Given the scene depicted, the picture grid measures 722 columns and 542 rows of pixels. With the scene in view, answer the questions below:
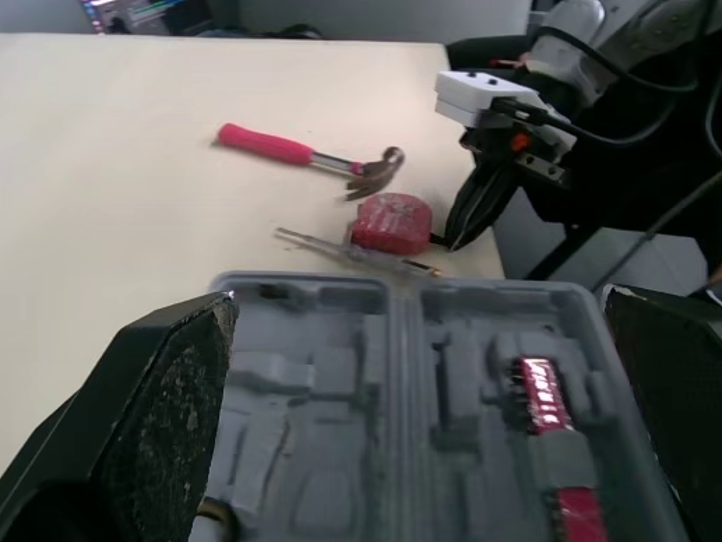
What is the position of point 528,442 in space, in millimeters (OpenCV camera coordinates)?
(86, 87, 280)

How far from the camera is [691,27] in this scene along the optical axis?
1.104 feet

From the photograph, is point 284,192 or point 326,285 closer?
point 326,285

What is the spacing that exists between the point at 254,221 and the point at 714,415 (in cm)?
37.0

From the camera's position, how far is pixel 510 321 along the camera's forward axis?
13.46 inches

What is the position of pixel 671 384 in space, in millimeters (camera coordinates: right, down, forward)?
(46, 17, 81)

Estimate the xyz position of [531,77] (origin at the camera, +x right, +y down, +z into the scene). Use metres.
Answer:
(0.120, -0.136, 0.377)

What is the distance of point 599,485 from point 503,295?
12.4 centimetres

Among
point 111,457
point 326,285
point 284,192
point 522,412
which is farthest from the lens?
point 284,192

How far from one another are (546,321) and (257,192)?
24.2 cm

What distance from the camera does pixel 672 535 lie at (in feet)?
0.800

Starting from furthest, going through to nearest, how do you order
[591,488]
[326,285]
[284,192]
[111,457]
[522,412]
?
[284,192], [326,285], [522,412], [591,488], [111,457]

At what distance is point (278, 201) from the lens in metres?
0.434

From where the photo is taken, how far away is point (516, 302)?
13.73 inches

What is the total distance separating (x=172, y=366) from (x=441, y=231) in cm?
35.7

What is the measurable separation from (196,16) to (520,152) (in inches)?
33.27

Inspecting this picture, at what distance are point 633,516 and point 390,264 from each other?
205 mm

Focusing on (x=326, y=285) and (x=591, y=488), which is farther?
(x=326, y=285)

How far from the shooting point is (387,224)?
39.9cm

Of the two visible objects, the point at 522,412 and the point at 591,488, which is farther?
the point at 522,412

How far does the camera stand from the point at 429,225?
0.405 meters

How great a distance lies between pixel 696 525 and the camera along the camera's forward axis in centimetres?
7.5

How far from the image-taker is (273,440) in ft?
0.900
